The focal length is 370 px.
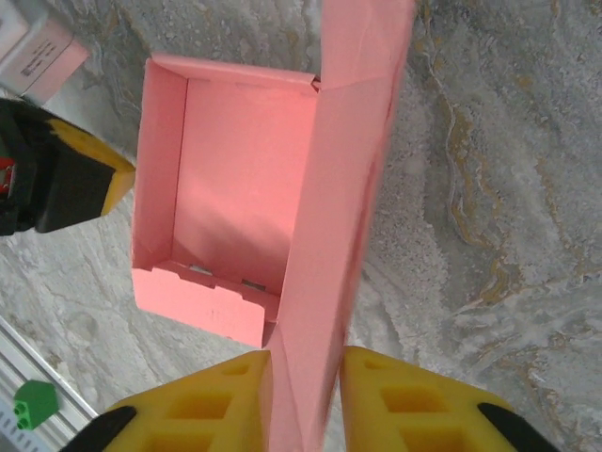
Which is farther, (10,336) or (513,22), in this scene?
(10,336)

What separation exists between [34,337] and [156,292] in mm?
213

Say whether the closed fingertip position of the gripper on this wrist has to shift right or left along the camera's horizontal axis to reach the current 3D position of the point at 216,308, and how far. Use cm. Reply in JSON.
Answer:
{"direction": "left", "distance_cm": 5.7}

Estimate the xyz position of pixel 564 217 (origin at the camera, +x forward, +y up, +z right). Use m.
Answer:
(0.215, 0.005, 0.156)

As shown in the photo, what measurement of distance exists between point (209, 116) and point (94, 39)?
114 mm

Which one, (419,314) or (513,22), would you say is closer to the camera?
(513,22)

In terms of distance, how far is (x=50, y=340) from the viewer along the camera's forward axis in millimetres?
356

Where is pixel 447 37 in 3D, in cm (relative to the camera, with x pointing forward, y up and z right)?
(21.2, 11.0, 8.5)

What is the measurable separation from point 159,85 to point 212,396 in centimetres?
20.6

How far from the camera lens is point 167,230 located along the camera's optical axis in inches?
10.95

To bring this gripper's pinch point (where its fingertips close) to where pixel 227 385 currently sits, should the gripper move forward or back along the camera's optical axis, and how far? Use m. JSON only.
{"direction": "back", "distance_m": 0.021}

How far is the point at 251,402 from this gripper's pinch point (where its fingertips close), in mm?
29

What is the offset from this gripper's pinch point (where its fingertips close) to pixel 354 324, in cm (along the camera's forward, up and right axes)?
(17.3, -3.6, 3.7)

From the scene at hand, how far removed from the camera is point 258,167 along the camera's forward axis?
0.844 ft

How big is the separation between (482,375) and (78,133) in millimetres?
313

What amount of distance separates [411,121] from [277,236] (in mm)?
118

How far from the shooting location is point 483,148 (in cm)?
22.0

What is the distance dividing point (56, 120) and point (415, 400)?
25.5 centimetres

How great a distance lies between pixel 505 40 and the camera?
205 millimetres

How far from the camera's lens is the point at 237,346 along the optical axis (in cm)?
29.7

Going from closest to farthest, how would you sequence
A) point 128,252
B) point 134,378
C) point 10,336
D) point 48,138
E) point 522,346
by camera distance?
point 48,138, point 522,346, point 128,252, point 134,378, point 10,336

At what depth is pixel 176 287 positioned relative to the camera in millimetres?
242

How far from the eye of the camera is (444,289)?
0.799ft

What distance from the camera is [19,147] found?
17.8 centimetres

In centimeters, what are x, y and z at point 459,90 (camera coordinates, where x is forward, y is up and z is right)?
(21.6, 8.0, 9.3)

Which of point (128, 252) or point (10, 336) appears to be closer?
point (128, 252)

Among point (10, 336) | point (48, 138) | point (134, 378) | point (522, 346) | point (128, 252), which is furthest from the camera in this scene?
point (10, 336)
